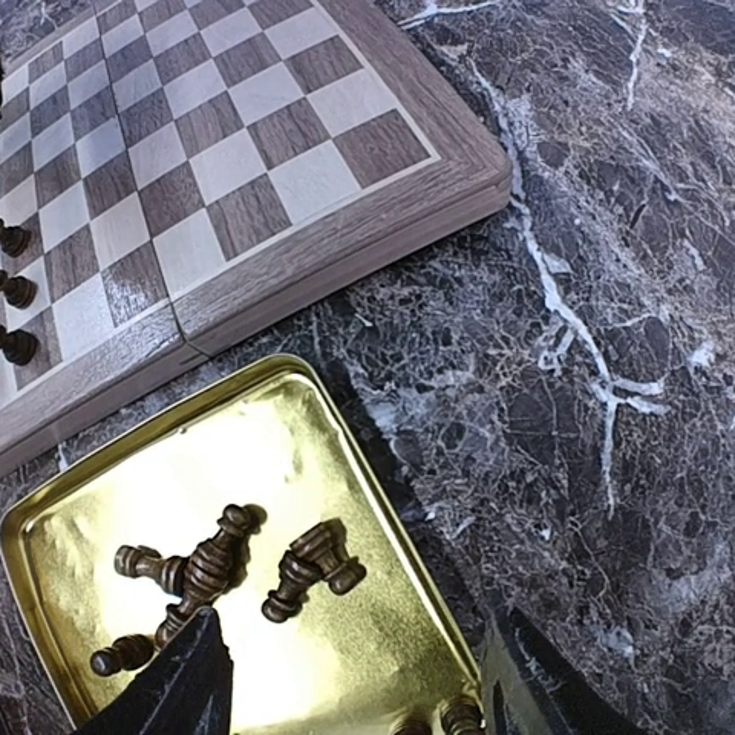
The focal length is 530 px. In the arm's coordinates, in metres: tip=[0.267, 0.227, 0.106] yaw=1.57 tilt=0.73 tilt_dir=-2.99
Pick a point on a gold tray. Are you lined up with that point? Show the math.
Gold tray: at (371, 657)
Spot straight below the gripper: (392, 577)
Gap right in the image ≈ -0.008 m
Gap up in the image ≈ -0.032 m
Image right, in the arm's axes = (cos(yaw), sin(yaw)) = (cos(1.57), sin(1.57)) = (0.001, 1.000)
Image up, in the arm's axes = (-sin(yaw), cos(yaw)) = (-1.000, 0.001)
Move = gap right × image right + gap up × image up = -0.008 × (0.001, 1.000) + (-0.032) × (-1.000, 0.001) = (0.032, -0.008) m
Goal = tip + move = (0.267, 0.227) + (0.032, -0.008) = (0.299, 0.219) m
Distance to move = √(0.032² + (-0.008)²) = 0.033 m
Lined up (within 0.02 m)? 0.033 ≥ 0.02, so no
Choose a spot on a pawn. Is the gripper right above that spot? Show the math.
Pawn: at (17, 345)
Spot straight below the gripper: (392, 577)
Gap right in the image ≈ -0.160 m
Gap up in the image ≈ 0.090 m
Image right, in the arm's axes = (cos(yaw), sin(yaw)) = (cos(1.57), sin(1.57)) = (0.001, 1.000)
Image up, in the arm's axes = (-sin(yaw), cos(yaw)) = (-1.000, 0.001)
Move = gap right × image right + gap up × image up = -0.160 × (0.001, 1.000) + 0.090 × (-1.000, 0.001) = (-0.090, -0.160) m
Goal = tip + move = (0.267, 0.227) + (-0.090, -0.160) = (0.177, 0.067) m
Distance to move = √((-0.090)² + (-0.160)²) = 0.184 m
Lined up (within 0.02 m)? 0.184 ≥ 0.02, so no
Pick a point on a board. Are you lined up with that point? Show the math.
Board: at (213, 161)
Spot straight below the gripper: (392, 577)
Gap right in the image ≈ -0.071 m
Gap up in the image ≈ 0.170 m
Image right, in the arm's axes = (cos(yaw), sin(yaw)) = (cos(1.57), sin(1.57)) = (0.001, 1.000)
Image up, in the arm's axes = (-sin(yaw), cos(yaw)) = (-1.000, 0.001)
Move = gap right × image right + gap up × image up = -0.071 × (0.001, 1.000) + 0.170 × (-1.000, 0.001) = (-0.170, -0.071) m
Goal = tip + move = (0.267, 0.227) + (-0.170, -0.071) = (0.097, 0.156) m
Distance to move = √((-0.170)² + (-0.071)²) = 0.184 m
Lined up (within 0.02 m)? 0.184 ≥ 0.02, so no
